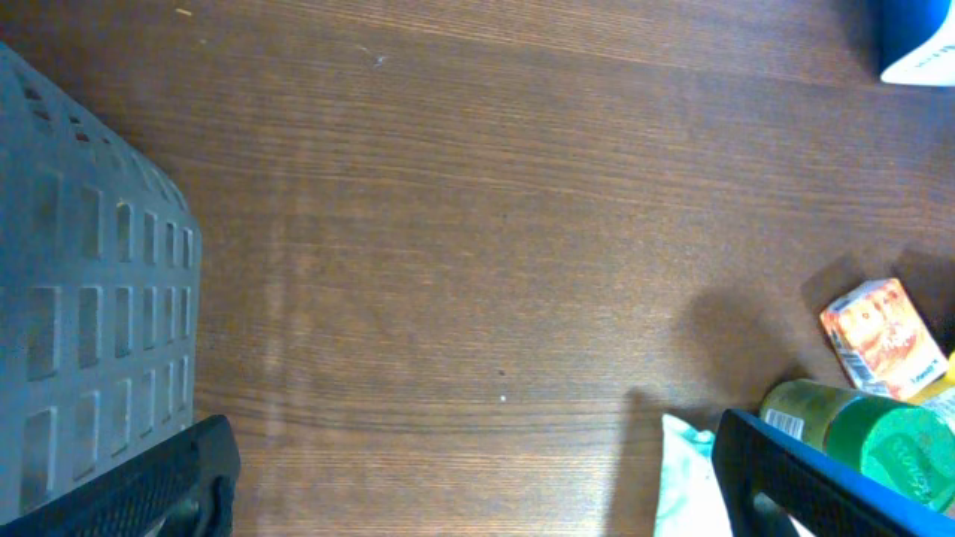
**Question:** What's the horizontal offset of the grey slotted basket seen at (90,299) from the tool tip in this view? No need to be exact. Reply in plain English.
**Answer:** 143 mm to the left.

**Question:** How far away along the pointing direction is the grey slotted basket seen at (90,299) from the gripper fingertips? No need to be exact. Reply in plain English.
**Answer:** 83 mm or so.

